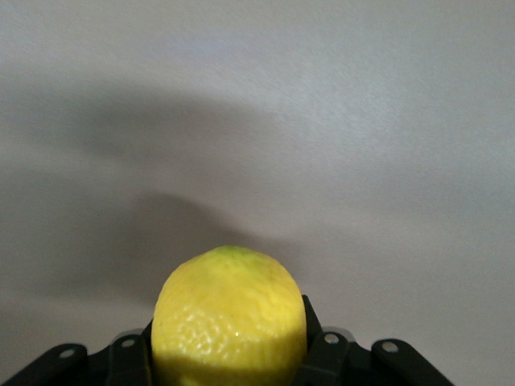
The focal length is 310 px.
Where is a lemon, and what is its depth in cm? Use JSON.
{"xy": [229, 322], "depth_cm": 9.6}
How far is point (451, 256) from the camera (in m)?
0.211
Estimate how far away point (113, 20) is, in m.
0.163
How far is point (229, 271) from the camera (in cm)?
10.8
